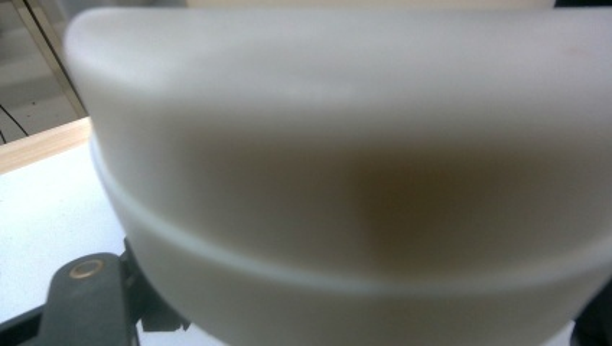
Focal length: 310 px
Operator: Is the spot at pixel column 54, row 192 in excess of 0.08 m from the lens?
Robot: yes
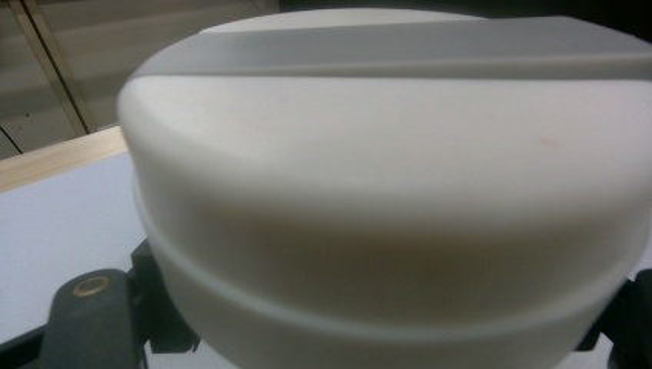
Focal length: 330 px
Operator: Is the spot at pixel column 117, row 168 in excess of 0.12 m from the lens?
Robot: yes
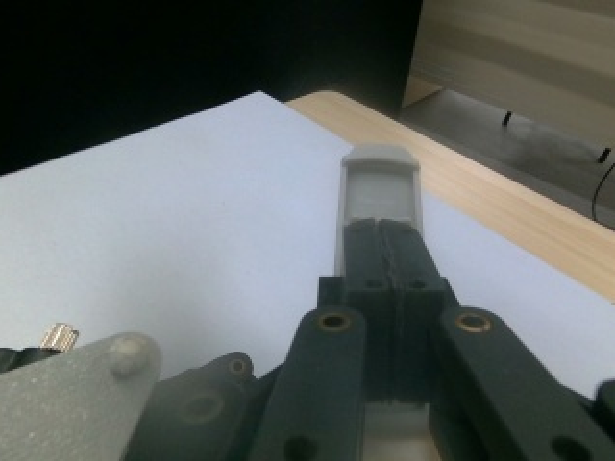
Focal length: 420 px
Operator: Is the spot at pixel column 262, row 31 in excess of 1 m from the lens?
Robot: no
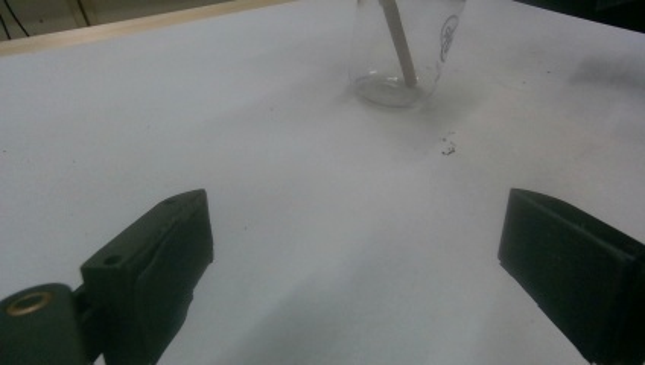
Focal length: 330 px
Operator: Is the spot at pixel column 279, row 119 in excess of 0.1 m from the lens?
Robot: yes
